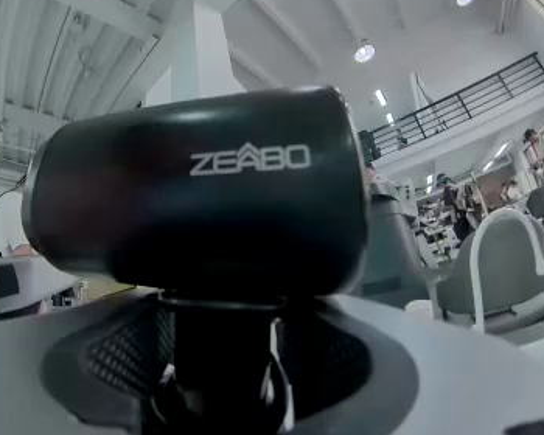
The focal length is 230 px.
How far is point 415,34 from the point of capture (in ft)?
13.841

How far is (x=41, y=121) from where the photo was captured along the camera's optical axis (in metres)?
1.704

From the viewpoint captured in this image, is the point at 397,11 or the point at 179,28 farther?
the point at 397,11

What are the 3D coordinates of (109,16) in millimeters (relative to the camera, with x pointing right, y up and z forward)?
(-1010, 1275, 924)

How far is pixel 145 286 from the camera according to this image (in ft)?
0.288

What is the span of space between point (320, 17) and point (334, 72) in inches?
60.73

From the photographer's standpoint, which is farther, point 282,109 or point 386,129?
point 386,129

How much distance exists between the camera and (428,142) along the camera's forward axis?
4990 millimetres

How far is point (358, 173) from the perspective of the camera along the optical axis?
73 mm

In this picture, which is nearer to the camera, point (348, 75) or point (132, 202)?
point (132, 202)

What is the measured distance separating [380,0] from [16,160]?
24.660ft

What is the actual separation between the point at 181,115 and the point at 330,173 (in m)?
0.055

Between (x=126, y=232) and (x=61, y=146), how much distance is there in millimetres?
51

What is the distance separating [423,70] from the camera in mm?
4474

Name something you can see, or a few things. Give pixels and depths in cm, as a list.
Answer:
- barrel [196,190]: 7.0 cm

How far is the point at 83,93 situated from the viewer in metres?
1.620

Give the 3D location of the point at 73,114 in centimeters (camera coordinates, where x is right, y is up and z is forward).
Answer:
(-215.9, 107.3, 183.3)

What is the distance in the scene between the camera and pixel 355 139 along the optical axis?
7.3 cm
